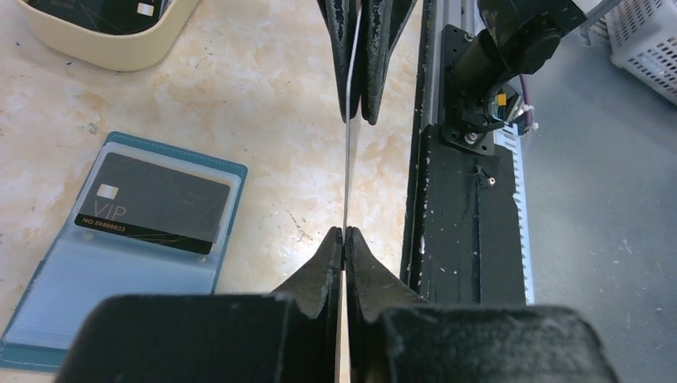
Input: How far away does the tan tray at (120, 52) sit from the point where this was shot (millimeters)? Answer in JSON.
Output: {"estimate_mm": 258}
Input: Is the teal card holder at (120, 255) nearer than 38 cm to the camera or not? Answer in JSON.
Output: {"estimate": true}
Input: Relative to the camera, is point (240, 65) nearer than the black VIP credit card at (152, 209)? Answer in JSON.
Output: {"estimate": false}
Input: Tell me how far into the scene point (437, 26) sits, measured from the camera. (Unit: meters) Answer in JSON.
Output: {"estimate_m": 0.470}
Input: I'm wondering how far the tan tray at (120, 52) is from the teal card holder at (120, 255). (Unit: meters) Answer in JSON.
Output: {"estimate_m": 0.153}
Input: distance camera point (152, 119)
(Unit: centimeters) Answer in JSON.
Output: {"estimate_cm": 27.5}
